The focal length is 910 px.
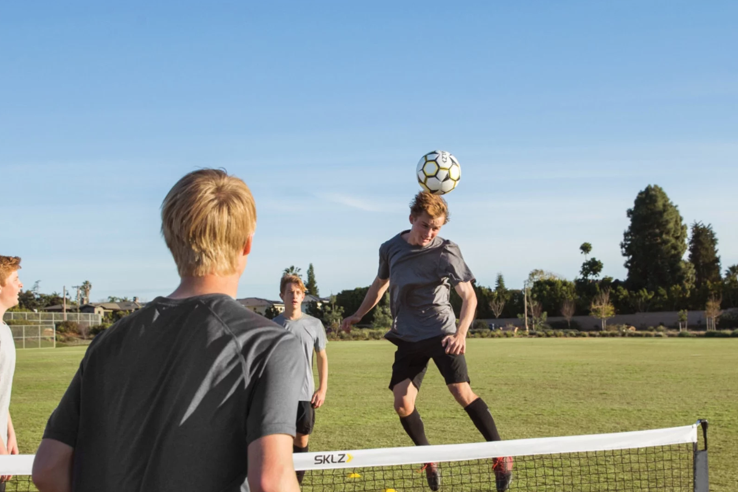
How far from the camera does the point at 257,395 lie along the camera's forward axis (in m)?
2.25

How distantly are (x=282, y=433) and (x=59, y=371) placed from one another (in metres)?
32.5

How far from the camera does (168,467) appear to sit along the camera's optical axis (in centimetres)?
224

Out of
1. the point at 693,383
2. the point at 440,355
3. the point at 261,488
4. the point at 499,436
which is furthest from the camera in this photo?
the point at 693,383

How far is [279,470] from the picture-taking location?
7.19 ft

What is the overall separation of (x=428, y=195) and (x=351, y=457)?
325 centimetres

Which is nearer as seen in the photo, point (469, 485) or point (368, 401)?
point (469, 485)

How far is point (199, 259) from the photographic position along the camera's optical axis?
2413 millimetres

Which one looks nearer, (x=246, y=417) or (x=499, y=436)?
(x=246, y=417)

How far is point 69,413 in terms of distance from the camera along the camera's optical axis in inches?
96.9

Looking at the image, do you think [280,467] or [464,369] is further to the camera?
[464,369]

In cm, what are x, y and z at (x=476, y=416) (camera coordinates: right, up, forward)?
(94, -149, 783)

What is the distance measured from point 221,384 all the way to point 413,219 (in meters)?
5.63

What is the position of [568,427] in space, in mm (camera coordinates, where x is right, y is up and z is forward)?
(3353, -3055, 15005)

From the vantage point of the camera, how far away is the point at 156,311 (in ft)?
7.75

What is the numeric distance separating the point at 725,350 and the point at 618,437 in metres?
41.9

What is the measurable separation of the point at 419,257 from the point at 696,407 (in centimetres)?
1206

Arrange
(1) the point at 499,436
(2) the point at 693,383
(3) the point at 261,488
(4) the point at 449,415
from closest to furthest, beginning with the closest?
(3) the point at 261,488, (1) the point at 499,436, (4) the point at 449,415, (2) the point at 693,383

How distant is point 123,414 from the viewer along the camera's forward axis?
2320mm

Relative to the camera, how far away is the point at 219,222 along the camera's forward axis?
242 cm

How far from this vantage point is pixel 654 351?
4453cm

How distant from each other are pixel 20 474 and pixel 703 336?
72327 millimetres

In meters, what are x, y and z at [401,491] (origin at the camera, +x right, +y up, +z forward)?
(0.33, -2.54, 9.25)
